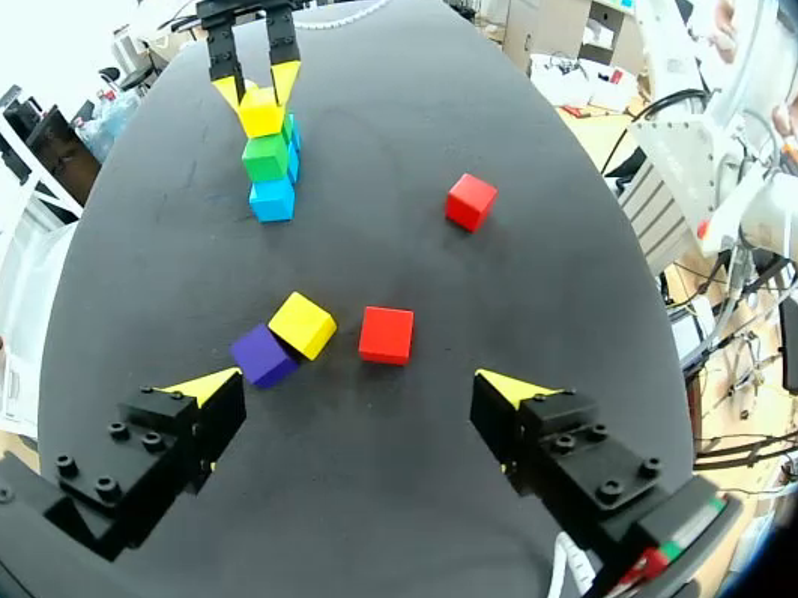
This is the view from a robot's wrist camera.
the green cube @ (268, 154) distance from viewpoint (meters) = 0.235
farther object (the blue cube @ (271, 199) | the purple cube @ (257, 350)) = blue cube
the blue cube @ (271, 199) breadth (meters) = 0.037
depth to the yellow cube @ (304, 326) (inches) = 7.7
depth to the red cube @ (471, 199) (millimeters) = 230
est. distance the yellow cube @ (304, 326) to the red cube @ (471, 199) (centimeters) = 15.4
